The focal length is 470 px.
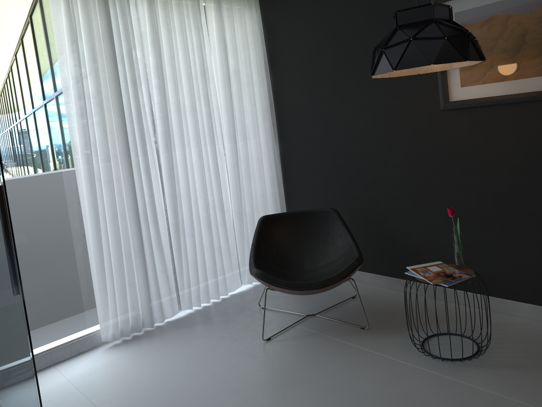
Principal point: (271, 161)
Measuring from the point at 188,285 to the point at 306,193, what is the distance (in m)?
1.28

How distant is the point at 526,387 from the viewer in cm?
222

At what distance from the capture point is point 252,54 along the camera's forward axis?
4105mm

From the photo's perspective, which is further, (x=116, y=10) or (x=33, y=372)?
(x=116, y=10)

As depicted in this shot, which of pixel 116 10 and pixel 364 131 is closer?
pixel 116 10

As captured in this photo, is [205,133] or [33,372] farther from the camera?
[205,133]

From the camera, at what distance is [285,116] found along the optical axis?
4.19 metres

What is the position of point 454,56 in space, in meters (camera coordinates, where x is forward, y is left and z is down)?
(2.25, -0.88, -0.50)

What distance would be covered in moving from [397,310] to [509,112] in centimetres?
150

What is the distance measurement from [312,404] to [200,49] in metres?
2.62

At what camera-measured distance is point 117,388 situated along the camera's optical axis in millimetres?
2646

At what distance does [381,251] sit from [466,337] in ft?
3.26

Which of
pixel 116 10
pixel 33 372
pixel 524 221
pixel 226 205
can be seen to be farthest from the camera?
pixel 226 205

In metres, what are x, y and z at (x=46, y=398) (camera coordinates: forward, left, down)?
(2.63, 1.26, 1.33)

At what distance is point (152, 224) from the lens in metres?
3.45

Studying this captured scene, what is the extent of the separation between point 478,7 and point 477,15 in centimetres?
4

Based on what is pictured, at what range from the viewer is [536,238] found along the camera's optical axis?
2.78 meters

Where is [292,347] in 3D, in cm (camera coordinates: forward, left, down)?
(288, -14, 114)

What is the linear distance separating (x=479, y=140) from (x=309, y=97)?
1461 millimetres

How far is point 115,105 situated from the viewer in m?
3.28

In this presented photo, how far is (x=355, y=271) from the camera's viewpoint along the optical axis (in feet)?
9.71

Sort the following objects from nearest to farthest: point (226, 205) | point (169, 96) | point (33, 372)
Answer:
point (33, 372) < point (169, 96) < point (226, 205)

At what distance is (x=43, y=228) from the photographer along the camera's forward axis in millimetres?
3053
